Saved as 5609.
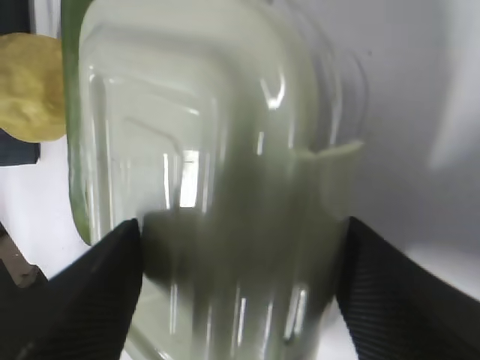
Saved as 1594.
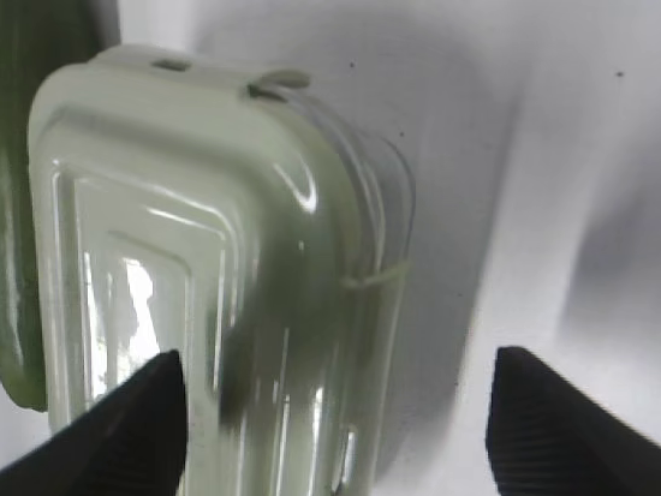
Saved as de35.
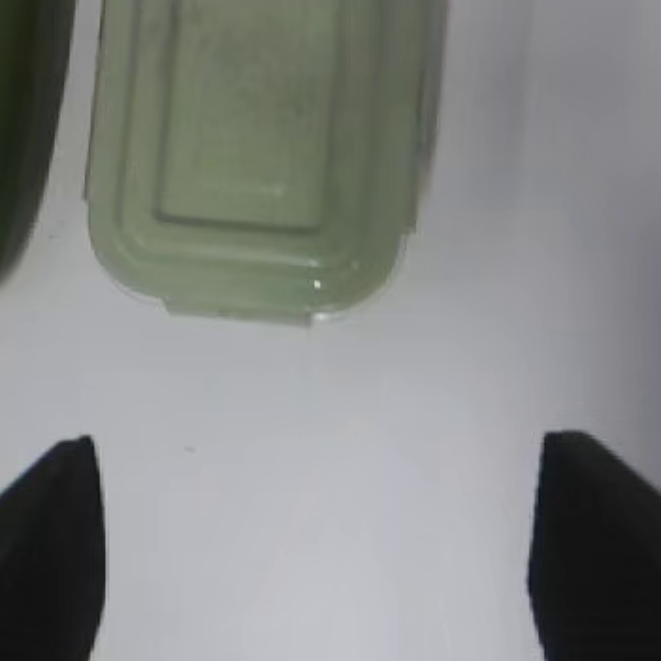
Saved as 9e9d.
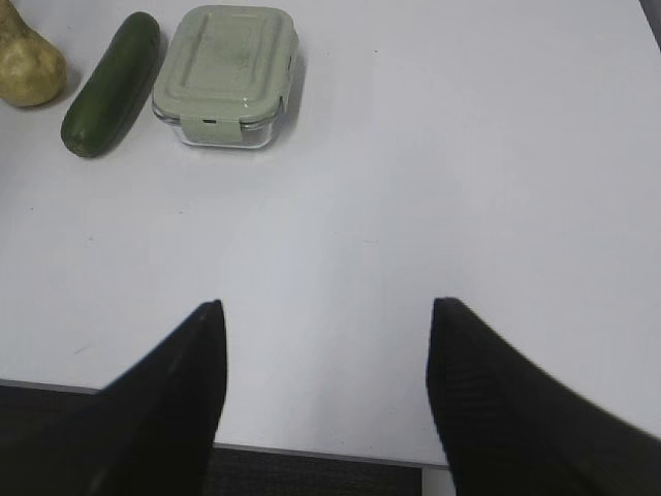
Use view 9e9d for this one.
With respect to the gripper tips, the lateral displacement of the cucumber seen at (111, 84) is 17.3 centimeters to the left.
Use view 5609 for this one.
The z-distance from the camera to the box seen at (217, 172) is 9.2 centimeters.
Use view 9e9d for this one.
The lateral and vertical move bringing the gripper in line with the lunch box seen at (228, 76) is 7.1 centimeters to the left and 1.8 centimeters up.
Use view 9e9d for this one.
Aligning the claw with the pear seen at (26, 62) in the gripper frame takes 24.7 centimeters to the left and 2.3 centimeters up.
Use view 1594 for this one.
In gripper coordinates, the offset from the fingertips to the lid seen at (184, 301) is 3.3 centimeters to the left, 1.3 centimeters up and 1.6 centimeters forward.
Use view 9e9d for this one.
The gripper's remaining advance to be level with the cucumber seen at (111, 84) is 34.1 centimeters.
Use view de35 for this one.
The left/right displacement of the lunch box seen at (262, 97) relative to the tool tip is 1.2 centimeters to the left.
